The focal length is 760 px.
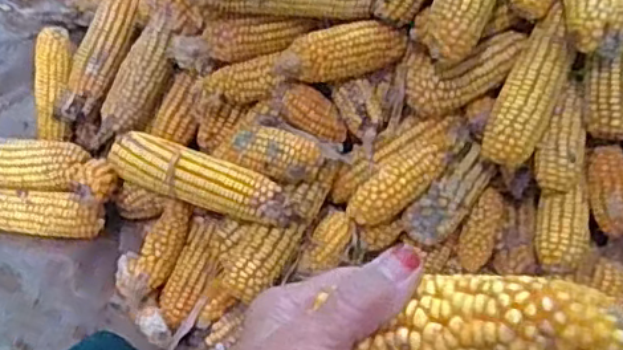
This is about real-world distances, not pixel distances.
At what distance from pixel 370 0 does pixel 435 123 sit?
128 mm

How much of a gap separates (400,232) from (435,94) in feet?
0.434

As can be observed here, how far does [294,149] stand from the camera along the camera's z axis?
654 mm

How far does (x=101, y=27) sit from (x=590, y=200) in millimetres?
501

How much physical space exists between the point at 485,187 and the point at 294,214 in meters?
0.196

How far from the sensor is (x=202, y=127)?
2.437ft

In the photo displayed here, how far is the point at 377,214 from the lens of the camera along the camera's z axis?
27.15 inches

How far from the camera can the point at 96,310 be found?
2.351 feet

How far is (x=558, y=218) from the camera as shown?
676mm

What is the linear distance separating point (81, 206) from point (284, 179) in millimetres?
204

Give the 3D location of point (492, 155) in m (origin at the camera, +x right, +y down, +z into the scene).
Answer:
(0.156, -0.017, 0.664)

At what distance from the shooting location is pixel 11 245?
2.400 ft

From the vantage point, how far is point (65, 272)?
2.380 ft

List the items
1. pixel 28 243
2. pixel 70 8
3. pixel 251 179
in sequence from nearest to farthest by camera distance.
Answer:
pixel 251 179 < pixel 28 243 < pixel 70 8

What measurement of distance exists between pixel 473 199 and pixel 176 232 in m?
0.282

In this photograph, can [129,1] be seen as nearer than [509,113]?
No

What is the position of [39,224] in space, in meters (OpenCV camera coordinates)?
(-0.263, 0.048, 0.717)

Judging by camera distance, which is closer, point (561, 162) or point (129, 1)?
point (561, 162)

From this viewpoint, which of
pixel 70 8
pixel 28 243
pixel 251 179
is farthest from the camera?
pixel 70 8

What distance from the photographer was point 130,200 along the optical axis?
73.9 cm

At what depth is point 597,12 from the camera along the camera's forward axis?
0.601 meters

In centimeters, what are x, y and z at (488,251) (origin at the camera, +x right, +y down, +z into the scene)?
(16.8, 7.2, 73.1)
